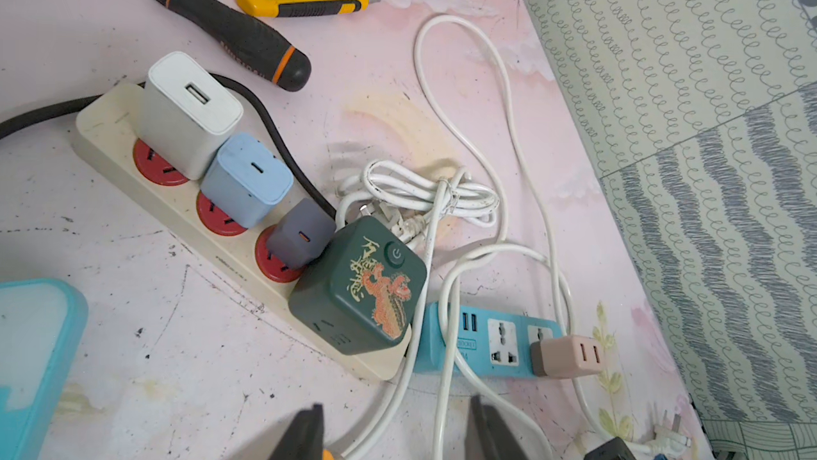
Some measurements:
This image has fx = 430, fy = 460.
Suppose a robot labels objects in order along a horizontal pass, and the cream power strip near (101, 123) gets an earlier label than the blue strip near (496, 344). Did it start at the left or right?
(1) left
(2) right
1
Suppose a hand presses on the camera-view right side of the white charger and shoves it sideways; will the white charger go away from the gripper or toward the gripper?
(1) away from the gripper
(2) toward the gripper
1
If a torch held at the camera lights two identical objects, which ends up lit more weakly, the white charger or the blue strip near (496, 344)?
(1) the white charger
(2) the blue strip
2
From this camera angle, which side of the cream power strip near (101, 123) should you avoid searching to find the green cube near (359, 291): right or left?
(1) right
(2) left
2
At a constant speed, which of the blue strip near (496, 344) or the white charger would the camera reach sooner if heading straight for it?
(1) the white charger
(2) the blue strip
1
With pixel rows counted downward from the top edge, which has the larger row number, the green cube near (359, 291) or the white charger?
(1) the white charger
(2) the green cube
2
